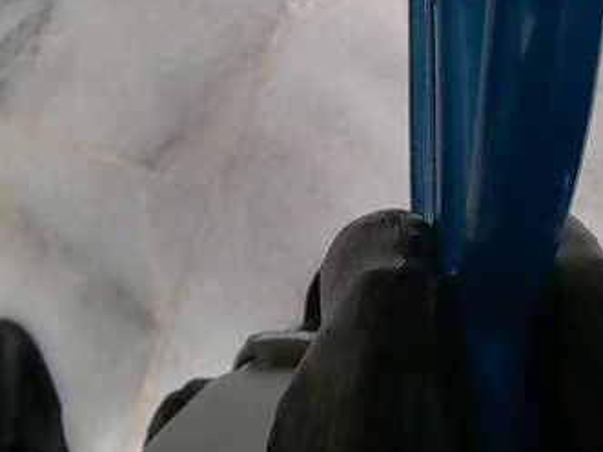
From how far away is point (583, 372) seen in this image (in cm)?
6.1

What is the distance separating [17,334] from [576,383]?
0.67m

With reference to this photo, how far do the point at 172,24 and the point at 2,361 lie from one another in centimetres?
32.8

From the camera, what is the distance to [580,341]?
0.06 meters

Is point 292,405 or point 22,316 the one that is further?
point 22,316

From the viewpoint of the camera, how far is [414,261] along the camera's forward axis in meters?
0.07

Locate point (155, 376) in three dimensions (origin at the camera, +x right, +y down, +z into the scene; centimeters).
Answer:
(-12.8, 13.2, 67.6)

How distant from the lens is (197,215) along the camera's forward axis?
2.172 ft

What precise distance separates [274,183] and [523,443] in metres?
0.59

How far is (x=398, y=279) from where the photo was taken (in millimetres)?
69

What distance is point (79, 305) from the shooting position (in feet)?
2.24

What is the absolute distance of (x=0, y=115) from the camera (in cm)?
68.5

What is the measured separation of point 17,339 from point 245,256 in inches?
8.32

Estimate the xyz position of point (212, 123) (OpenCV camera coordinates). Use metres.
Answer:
(-0.079, -0.093, 0.656)

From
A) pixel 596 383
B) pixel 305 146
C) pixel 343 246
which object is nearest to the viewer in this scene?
pixel 596 383

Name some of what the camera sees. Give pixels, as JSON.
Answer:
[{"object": "blue plastic hanger", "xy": [505, 6]}]

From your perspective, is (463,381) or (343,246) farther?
(343,246)

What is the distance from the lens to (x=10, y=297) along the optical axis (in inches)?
27.22
